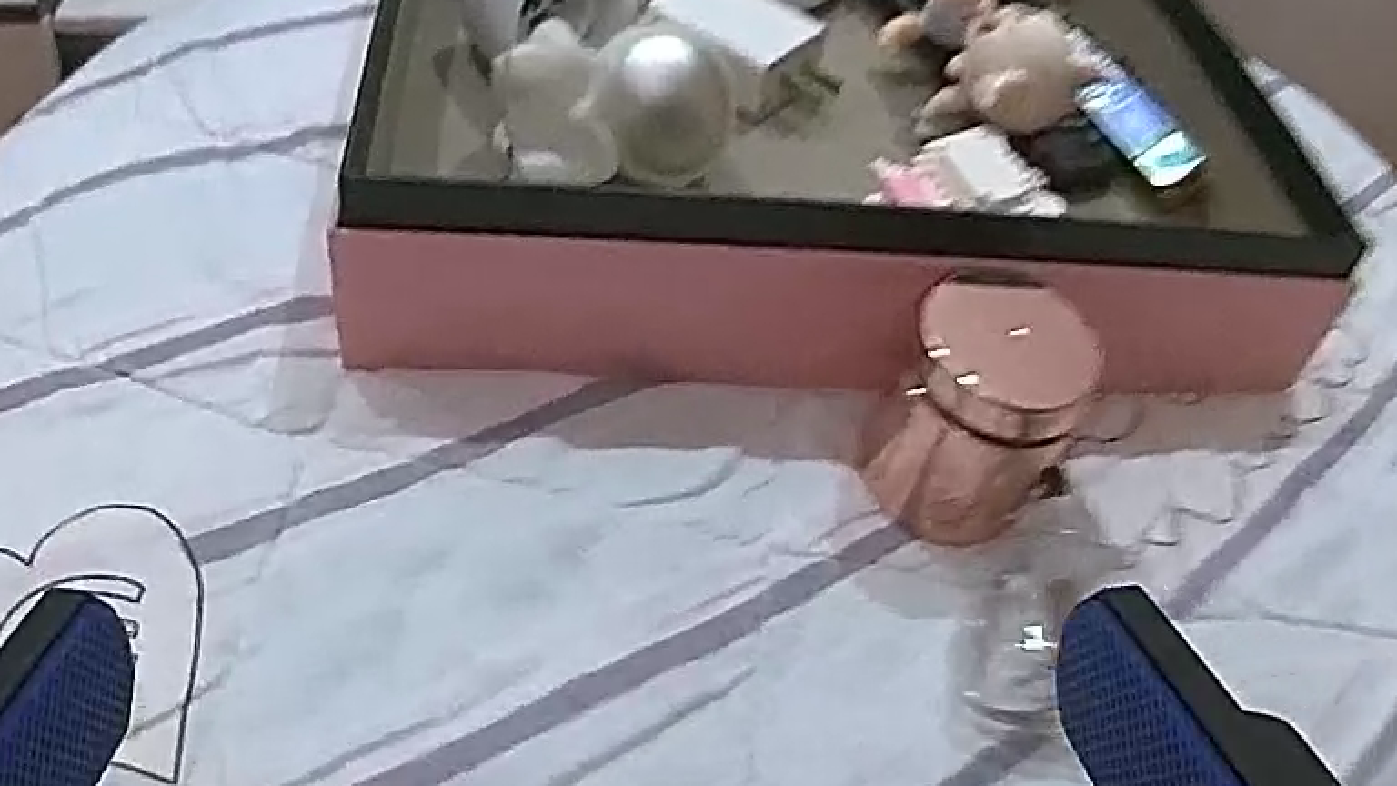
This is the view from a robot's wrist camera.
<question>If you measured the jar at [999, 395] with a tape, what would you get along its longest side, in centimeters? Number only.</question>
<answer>6.6</answer>
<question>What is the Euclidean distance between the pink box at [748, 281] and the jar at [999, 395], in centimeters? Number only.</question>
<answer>6.5</answer>
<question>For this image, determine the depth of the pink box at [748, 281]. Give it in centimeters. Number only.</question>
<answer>26.0</answer>
